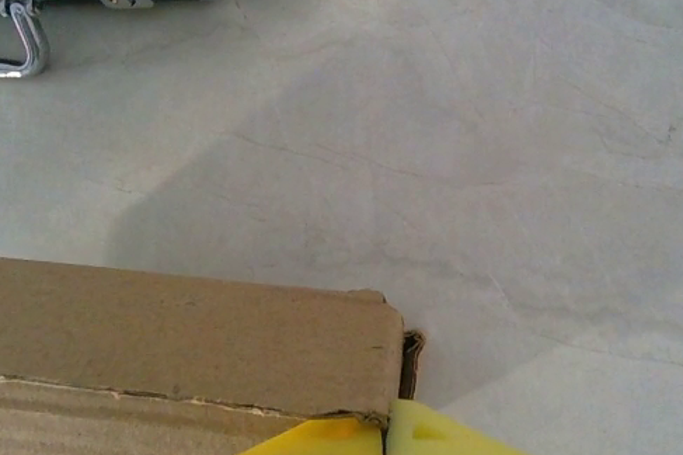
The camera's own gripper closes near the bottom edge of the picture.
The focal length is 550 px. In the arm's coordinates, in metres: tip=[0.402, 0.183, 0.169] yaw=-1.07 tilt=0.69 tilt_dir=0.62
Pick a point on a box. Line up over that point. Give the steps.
Box: pixel (87, 381)
Spot straight below the gripper: (417, 383)
Error right in the picture ≈ -0.051 m
Error up in the picture ≈ 0.009 m
Picture right, in the arm's axes = (cos(yaw), sin(yaw)) = (cos(-1.07), sin(-1.07)) = (0.480, -0.877)
Picture up, in the arm's axes = (-sin(yaw), cos(yaw)) = (0.877, 0.480)
Move = error right × picture right + error up × picture up = -0.051 × (0.480, -0.877) + 0.009 × (0.877, 0.480) = (-0.017, 0.049) m
Target = tip + move = (0.402, 0.183) + (-0.017, 0.049) = (0.385, 0.232) m
Length of the move = √((-0.017)² + 0.049²) = 0.052 m
Lined up before moving (within 0.02 m)? 0.052 ≥ 0.02, so no
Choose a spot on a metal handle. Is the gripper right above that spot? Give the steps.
Metal handle: pixel (18, 2)
Spot straight below the gripper: (417, 383)
Error right in the picture ≈ -0.195 m
Error up in the picture ≈ 0.185 m
Picture right, in the arm's axes = (cos(yaw), sin(yaw)) = (cos(-1.07), sin(-1.07)) = (0.480, -0.877)
Picture up, in the arm's axes = (-sin(yaw), cos(yaw)) = (0.877, 0.480)
Move = error right × picture right + error up × picture up = -0.195 × (0.480, -0.877) + 0.185 × (0.877, 0.480) = (0.069, 0.260) m
Target = tip + move = (0.402, 0.183) + (0.069, 0.260) = (0.471, 0.443) m
Length of the move = √(0.069² + 0.260²) = 0.269 m
Lined up (within 0.02 m)? 0.269 ≥ 0.02, so no
